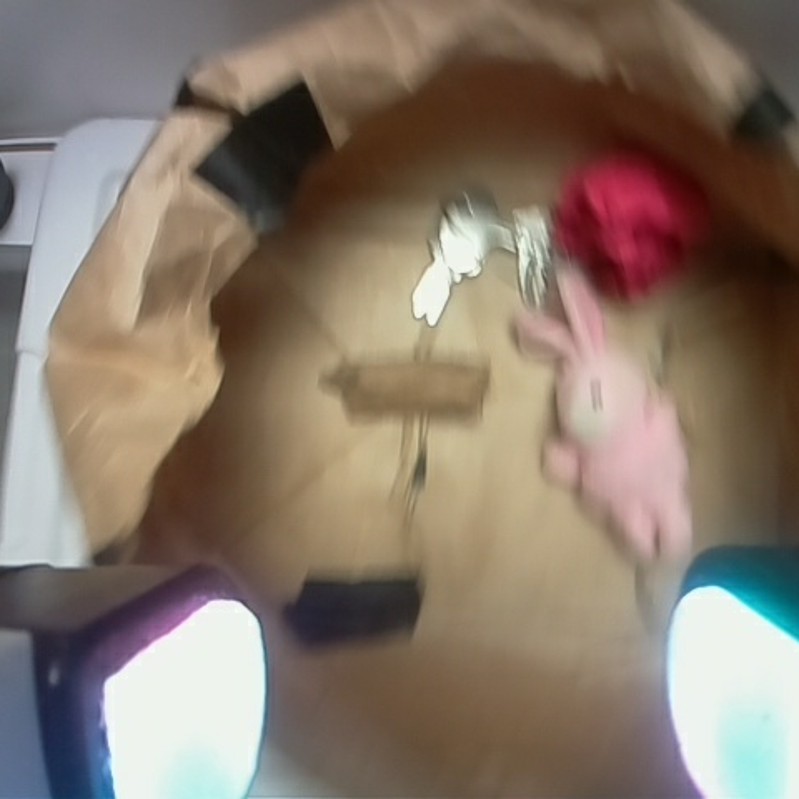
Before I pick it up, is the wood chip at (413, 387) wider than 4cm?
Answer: No
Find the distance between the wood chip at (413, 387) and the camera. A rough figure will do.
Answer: 23cm
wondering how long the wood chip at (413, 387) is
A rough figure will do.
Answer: 7cm
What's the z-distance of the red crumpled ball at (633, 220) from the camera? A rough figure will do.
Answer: 21cm
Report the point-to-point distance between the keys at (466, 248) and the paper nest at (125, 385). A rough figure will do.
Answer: 15cm
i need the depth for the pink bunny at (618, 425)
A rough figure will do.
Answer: 21cm
